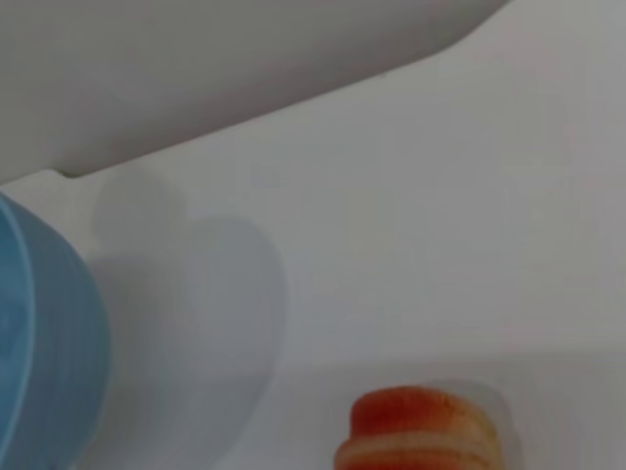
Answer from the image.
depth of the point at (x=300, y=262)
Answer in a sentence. The distance from the camera to the point at (x=300, y=262) is 34.1 cm.
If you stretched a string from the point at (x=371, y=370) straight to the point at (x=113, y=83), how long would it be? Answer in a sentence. As the crow flies, the point at (x=371, y=370) to the point at (x=113, y=83) is 26.5 cm.
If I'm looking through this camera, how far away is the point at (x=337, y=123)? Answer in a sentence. Along the camera's viewing axis, the point at (x=337, y=123) is 37.6 cm out.
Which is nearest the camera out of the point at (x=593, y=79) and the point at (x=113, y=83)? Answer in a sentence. Of the point at (x=593, y=79) and the point at (x=113, y=83), the lower depth value goes to the point at (x=593, y=79).
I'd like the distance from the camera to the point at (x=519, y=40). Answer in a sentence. Measured from the camera, the point at (x=519, y=40) is 32.0 cm away.
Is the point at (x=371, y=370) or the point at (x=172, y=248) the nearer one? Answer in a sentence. Of the point at (x=371, y=370) and the point at (x=172, y=248), the camera is closer to the point at (x=371, y=370).
